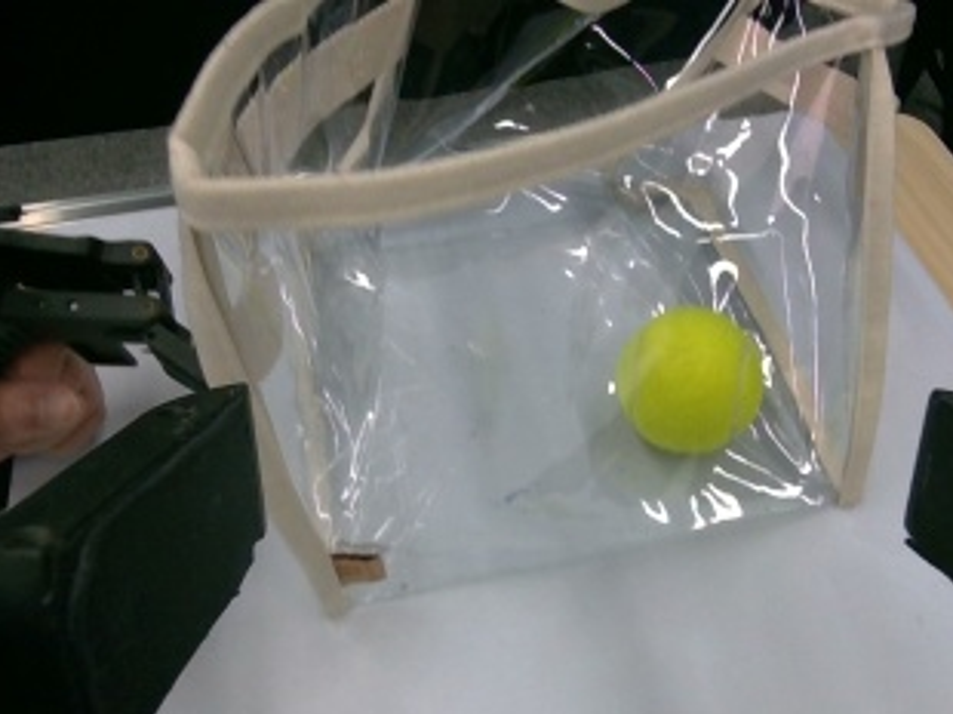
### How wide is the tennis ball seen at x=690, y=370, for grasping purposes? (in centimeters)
6.7 centimeters

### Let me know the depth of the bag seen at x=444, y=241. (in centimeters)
39.2 centimeters

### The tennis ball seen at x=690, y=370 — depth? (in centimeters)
29.1 centimeters

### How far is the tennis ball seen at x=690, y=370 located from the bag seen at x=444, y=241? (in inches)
6.8 inches

